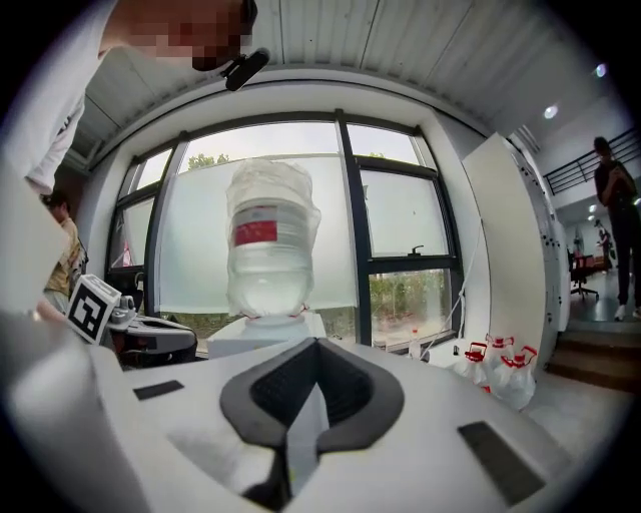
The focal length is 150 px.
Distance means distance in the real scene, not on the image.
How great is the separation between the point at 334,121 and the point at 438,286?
5.844 ft

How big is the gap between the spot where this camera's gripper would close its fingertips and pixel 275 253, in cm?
28.2

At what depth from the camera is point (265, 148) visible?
1.076 metres

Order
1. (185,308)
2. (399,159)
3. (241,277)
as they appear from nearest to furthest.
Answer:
(241,277) < (185,308) < (399,159)

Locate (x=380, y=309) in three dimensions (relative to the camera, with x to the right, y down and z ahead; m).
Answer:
(0.417, 0.335, 1.007)

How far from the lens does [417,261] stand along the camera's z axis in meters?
1.010

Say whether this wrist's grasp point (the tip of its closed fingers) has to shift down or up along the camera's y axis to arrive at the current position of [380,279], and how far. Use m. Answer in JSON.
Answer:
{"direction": "down", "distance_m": 0.069}

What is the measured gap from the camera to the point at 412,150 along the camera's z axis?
1233 mm

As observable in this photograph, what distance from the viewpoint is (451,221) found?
104.2cm

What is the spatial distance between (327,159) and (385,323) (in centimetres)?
132.9

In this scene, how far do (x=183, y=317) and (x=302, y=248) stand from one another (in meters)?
1.242

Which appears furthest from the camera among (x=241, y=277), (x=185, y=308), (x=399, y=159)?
(x=399, y=159)

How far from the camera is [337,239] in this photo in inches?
39.64

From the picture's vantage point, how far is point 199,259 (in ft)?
3.107

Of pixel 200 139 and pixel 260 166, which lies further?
pixel 200 139

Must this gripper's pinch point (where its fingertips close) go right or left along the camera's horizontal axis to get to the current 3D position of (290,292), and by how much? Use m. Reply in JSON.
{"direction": "left", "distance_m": 0.069}

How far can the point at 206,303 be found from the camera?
36.63 inches

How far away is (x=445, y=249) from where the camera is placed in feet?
3.508

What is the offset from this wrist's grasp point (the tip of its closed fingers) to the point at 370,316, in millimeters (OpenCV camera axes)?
(319, 293, 803)

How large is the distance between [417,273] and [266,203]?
45.66 inches

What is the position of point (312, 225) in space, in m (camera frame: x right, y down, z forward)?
(-0.024, -0.105, 0.436)

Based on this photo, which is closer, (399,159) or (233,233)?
(233,233)

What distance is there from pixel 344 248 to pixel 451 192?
1.104 m

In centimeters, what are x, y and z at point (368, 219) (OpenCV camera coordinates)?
(32.9, -29.2, 101.3)

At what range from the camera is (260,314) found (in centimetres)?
35.9

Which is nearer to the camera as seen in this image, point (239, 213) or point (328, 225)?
point (239, 213)

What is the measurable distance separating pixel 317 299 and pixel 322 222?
508 millimetres
